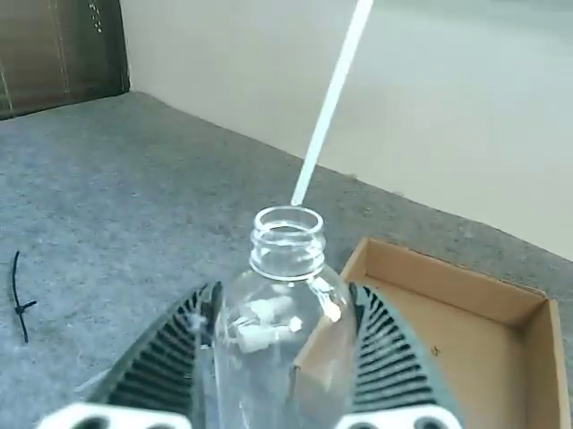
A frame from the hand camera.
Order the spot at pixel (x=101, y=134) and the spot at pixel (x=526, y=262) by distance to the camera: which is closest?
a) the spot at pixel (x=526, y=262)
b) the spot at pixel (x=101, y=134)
a
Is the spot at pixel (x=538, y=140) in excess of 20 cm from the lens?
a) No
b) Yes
b
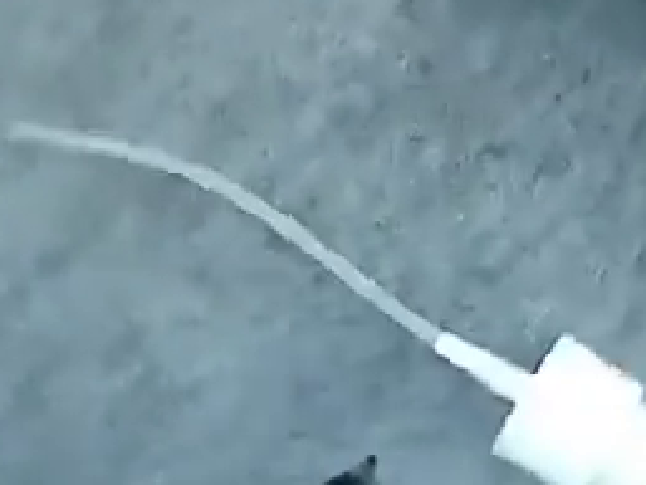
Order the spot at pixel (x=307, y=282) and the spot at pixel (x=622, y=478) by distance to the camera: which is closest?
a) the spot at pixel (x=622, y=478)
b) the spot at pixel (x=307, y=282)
a
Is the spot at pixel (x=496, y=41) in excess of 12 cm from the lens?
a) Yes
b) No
a
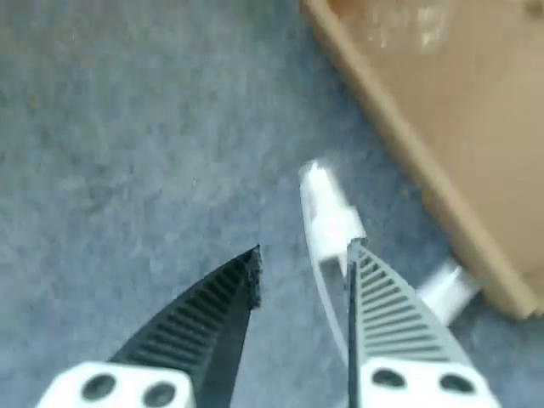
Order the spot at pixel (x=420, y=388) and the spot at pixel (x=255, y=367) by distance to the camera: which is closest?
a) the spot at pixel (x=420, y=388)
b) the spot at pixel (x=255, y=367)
a
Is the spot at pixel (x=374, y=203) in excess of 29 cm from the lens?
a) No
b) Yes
a
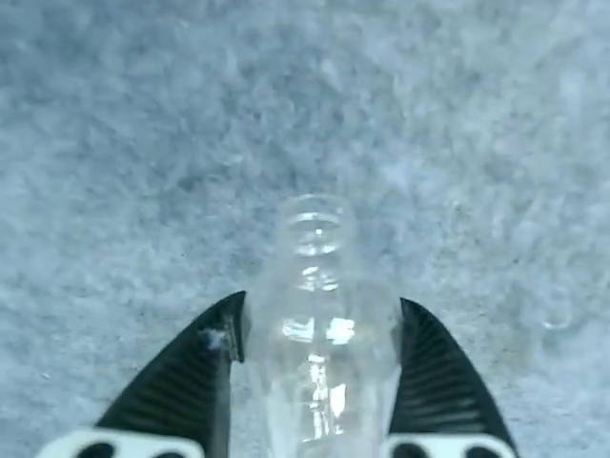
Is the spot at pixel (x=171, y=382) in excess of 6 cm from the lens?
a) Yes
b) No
a
